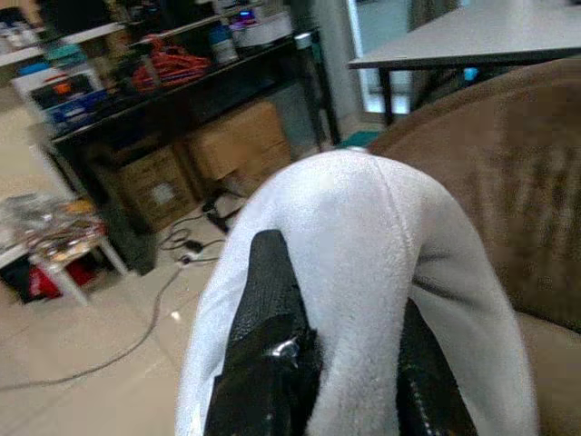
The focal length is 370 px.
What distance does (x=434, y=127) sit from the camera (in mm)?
591

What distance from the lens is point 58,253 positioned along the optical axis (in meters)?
1.468

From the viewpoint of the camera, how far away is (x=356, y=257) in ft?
0.208

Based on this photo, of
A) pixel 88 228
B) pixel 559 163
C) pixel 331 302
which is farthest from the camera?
pixel 88 228

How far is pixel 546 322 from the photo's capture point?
0.586 metres

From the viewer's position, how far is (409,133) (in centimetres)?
60.4

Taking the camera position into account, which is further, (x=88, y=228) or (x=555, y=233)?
(x=88, y=228)

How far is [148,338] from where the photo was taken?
133.6 centimetres

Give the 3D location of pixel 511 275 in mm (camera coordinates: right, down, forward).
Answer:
(351, 95, 588)

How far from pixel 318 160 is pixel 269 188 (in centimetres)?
1.8

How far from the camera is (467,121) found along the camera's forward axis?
1.883ft

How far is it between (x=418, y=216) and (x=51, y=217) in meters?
1.655

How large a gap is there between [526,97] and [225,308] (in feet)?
1.985

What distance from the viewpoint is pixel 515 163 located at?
0.542 meters

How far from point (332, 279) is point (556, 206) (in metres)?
0.582

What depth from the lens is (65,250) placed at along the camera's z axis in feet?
4.851

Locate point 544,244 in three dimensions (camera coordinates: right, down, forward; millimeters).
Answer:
(369, 42, 538)

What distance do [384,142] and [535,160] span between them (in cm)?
22.0

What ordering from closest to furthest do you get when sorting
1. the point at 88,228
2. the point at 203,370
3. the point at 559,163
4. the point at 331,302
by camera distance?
the point at 331,302, the point at 203,370, the point at 559,163, the point at 88,228

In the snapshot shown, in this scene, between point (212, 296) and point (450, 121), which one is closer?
point (212, 296)

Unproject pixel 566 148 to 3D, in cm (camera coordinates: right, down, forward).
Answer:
(37.6, -9.3, 50.2)

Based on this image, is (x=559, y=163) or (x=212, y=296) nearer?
(x=212, y=296)

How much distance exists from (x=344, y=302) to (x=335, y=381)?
12 millimetres
